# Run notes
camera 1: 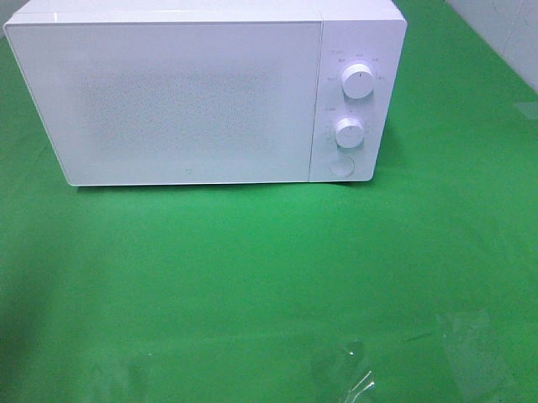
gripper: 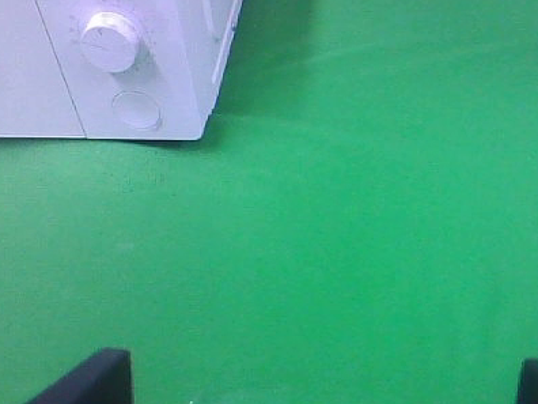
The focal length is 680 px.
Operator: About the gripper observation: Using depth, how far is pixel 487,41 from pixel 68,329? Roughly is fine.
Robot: 447 mm
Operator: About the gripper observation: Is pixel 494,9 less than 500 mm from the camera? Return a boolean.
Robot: false
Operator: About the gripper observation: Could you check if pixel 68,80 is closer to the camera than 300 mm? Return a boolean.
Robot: false
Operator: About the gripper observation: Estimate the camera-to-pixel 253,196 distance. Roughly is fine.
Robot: 511 mm
